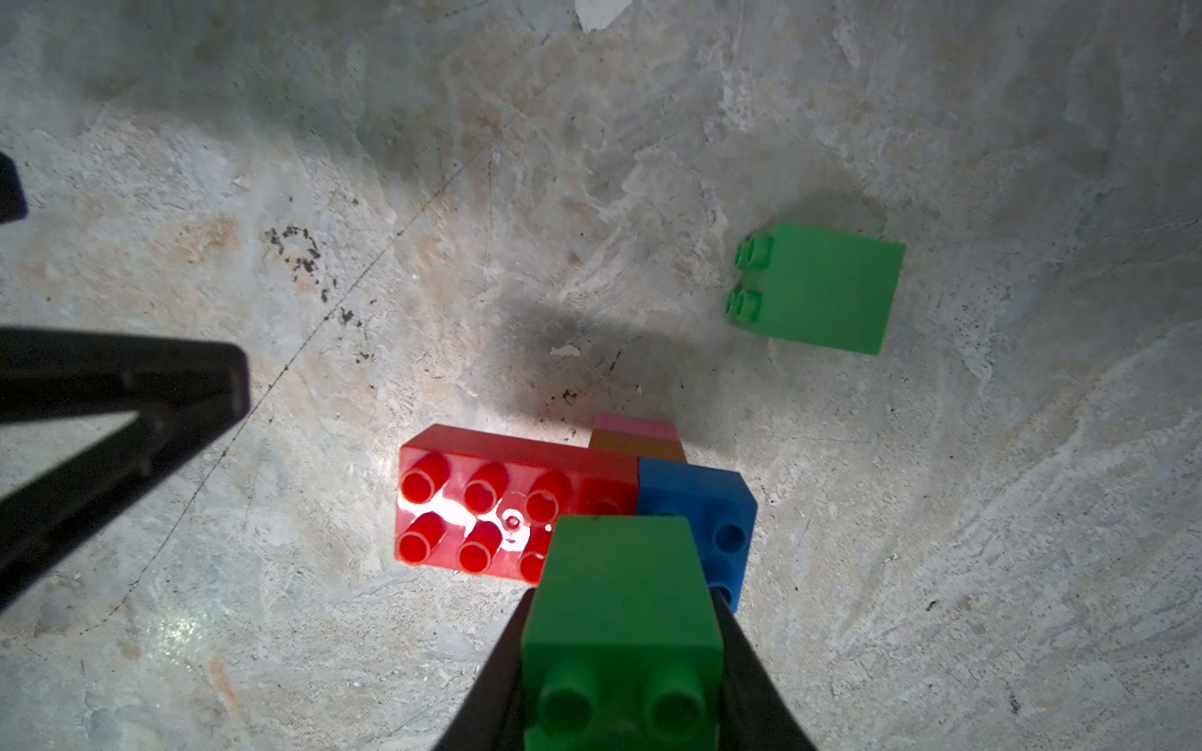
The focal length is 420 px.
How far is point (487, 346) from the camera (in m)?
0.164
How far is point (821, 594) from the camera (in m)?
0.177
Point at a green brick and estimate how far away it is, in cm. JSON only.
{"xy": [623, 637], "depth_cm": 6.3}
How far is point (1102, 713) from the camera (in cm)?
18.3
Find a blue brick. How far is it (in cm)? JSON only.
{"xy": [703, 494], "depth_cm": 10.9}
